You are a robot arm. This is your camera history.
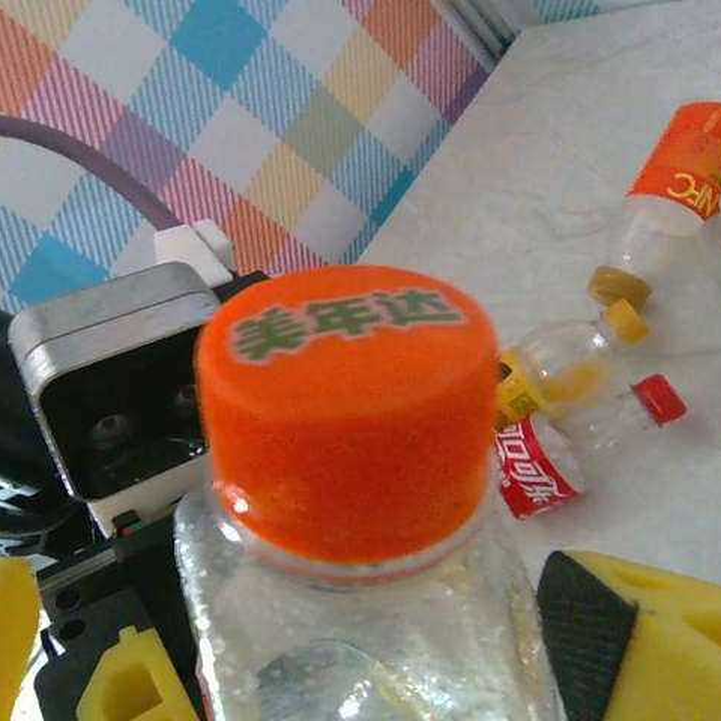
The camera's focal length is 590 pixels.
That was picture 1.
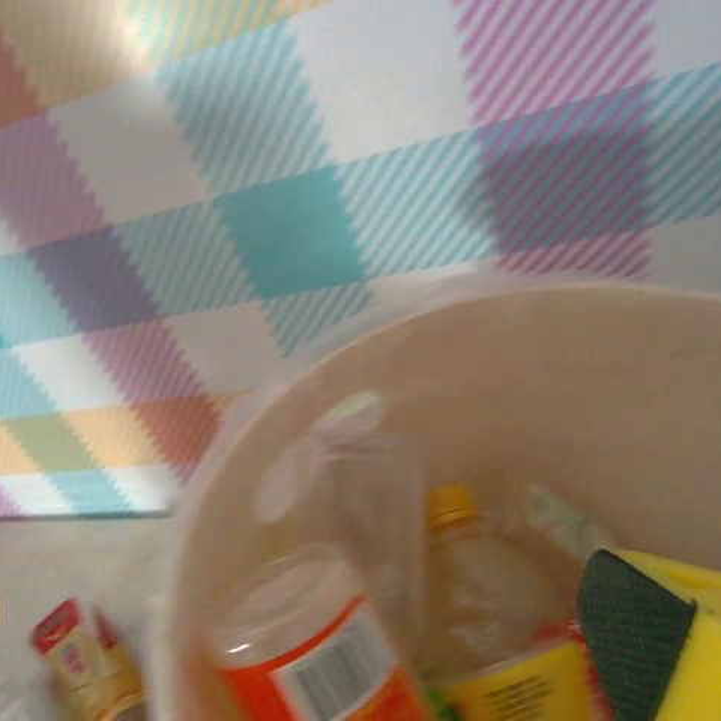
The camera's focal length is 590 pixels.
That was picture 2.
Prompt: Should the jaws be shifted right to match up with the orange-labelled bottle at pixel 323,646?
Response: yes

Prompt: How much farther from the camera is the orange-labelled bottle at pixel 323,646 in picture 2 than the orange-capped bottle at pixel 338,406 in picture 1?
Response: 14 centimetres

